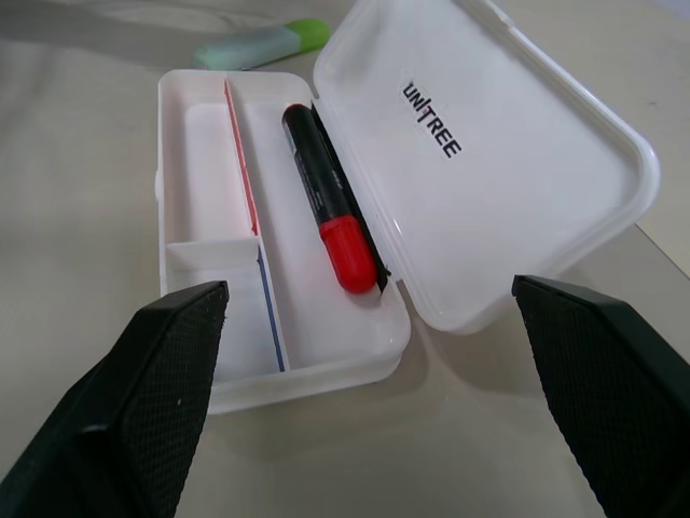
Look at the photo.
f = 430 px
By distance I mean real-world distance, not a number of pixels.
How much distance lies between the point at (295,235) and the point at (176,161), point to point?
=> 3.0 inches
I'd like the distance from the camera to the point at (176,161).
=> 8.5 inches
Figure out whether the point at (607,466) or the point at (291,395) is nearer the camera.
=> The point at (607,466)
Figure out the depth difference between the point at (360,105) and the closer point at (564,104)
=> 3.4 inches
How far apart, point to point, are the point at (360,105) and the point at (564,104)?
=> 4.4 inches
Depth reading at the point at (295,235)?
=> 7.8 inches
How far apart, point to point, are the point at (291,395) and the point at (607,466)?
=> 3.8 inches
